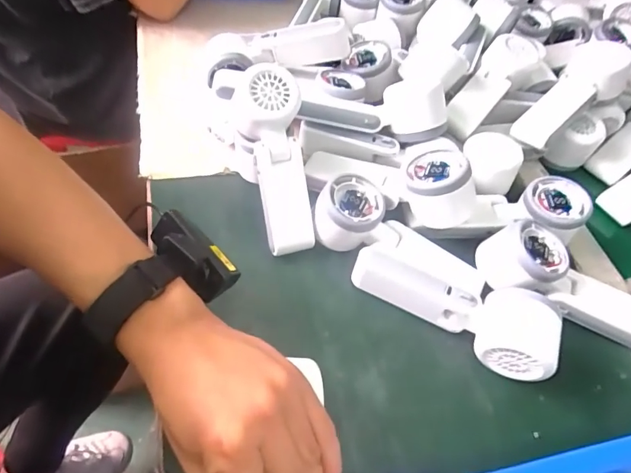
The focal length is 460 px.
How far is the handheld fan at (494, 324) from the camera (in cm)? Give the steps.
Edge pixels: (351, 279), (561, 343)
Actual size ≈ 18.5 cm
Size in the image = √((561 - 351)² + (343 - 279)²) = 220 px
Depth = focal length · actual size / size in the image = 460 · 18.5 / 220 = 38.7 cm
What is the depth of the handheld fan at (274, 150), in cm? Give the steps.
Edge pixels: (259, 63), (279, 256)
Actual size ≈ 17.6 cm
Size in the image = √((279 - 259)² + (256 - 63)²) = 194 px
Depth = focal length · actual size / size in the image = 460 · 17.6 / 194 = 41.7 cm
